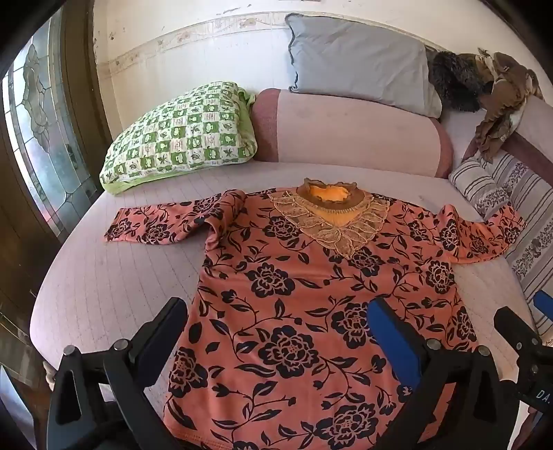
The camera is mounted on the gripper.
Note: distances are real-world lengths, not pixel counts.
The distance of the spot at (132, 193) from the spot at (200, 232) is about 13.0 in.
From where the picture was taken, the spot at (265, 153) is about 25.9 in away.
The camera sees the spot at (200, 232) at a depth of 16.0 in.
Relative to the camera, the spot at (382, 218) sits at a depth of 16.9 in.
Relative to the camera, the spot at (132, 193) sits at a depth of 21.0 in.
